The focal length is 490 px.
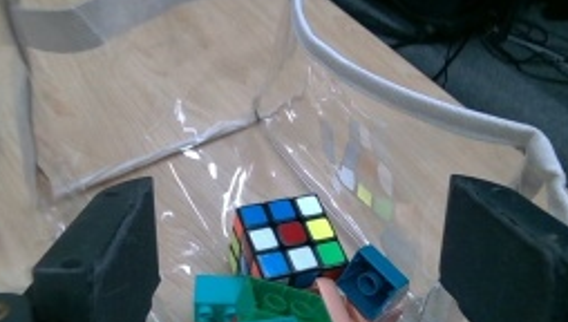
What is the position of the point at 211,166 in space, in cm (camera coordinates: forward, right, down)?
(40.2, -6.1, 0.5)

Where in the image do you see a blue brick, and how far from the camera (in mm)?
(372, 282), 287 mm

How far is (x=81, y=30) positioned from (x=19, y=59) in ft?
0.125

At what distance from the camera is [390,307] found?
0.294 metres

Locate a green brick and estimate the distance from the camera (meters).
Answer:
(285, 309), 0.264 meters

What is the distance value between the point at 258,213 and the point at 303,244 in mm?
35

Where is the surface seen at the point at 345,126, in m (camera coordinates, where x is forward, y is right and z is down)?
(0.459, 0.056, -0.032)

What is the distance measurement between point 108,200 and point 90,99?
379mm

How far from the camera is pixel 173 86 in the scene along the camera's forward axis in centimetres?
46.0

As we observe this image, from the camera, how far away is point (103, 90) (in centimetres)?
44.3

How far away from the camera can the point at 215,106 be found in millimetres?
450

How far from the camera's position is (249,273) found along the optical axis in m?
0.302

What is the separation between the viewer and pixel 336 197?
1.316 ft

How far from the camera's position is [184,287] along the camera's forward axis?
32.7 cm

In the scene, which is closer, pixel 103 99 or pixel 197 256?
pixel 197 256

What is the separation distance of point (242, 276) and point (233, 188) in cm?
9.5

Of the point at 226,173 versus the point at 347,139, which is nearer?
the point at 226,173

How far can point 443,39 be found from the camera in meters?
1.817

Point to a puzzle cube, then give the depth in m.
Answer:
(289,233), 0.301 m

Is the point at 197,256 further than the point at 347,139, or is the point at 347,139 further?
the point at 347,139
